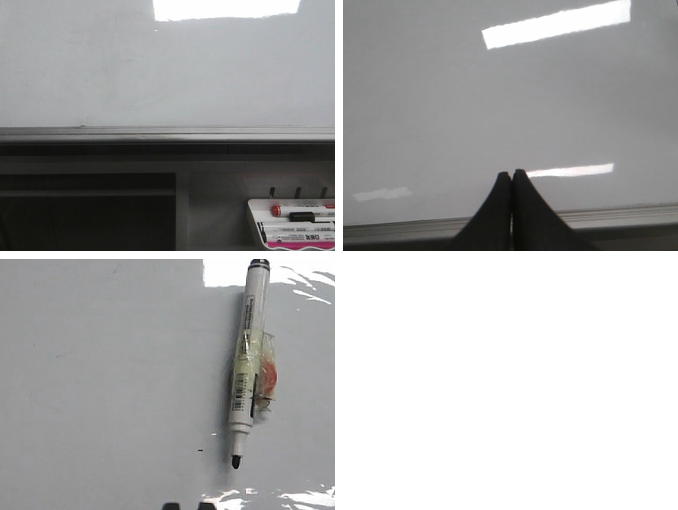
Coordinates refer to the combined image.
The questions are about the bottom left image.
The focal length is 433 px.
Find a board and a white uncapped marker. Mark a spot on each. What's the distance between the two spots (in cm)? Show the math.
Board: pixel (40, 393), depth ~ 27.7 cm
White uncapped marker: pixel (248, 359), depth ~ 26.3 cm
Difference in the image plane ~ 13.2 cm
Depth difference = 27.7 - 26.3 = 1.4 cm
Straight-line distance = sqrt(difference in the image plane**2 + depth difference**2) = sqrt(13.2**2 + 1.4**2) = 13.3 cm
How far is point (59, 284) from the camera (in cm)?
29.4
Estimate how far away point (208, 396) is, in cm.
28.3
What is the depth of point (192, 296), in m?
0.297
